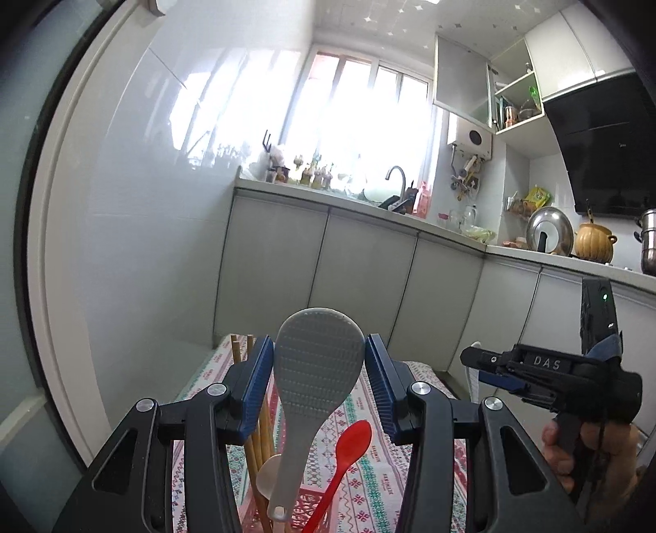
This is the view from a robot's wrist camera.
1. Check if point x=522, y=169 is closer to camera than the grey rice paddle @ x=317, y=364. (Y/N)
N
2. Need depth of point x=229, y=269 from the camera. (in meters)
About 1.031 m.
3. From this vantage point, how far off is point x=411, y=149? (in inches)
Its depth is about 64.8 in.
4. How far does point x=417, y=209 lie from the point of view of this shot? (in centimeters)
Close to 161.2 cm.
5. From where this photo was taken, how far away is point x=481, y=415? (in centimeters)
It's roughly 6.2 cm from the lens.
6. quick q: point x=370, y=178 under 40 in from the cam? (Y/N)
N
